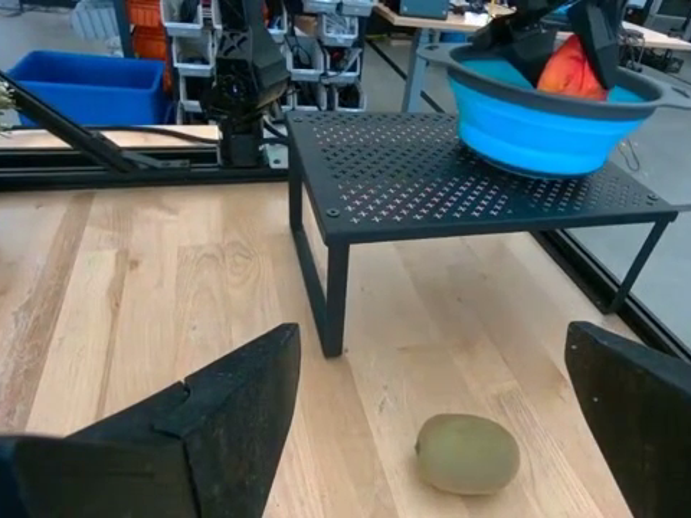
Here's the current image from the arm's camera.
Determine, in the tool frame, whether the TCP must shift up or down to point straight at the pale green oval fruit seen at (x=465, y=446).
Down
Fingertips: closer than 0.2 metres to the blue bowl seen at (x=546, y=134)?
No
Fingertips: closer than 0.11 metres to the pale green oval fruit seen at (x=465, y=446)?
No
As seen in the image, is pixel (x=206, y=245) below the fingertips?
No
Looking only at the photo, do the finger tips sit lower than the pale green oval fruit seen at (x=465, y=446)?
No
